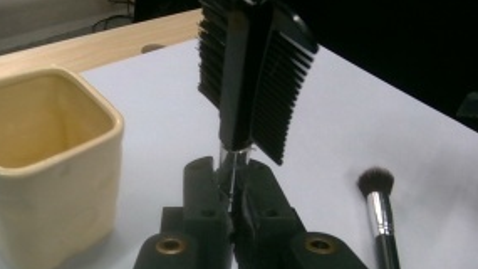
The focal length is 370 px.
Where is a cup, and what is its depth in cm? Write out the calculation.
Location: (34, 126)
Endpoints: (16, 74), (76, 253)
Apparent span = sqrt((76 - 16)**2 + (253 - 74)**2) = 189 px
Physical span ~ 12.4 cm
Depth = focal length * physical span / apparent span = 370 * 12.4 / 189 = 24.3 cm
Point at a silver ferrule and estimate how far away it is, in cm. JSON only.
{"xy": [378, 199], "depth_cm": 35.2}
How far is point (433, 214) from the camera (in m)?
0.38
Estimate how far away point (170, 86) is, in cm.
43.9
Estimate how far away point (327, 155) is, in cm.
41.1
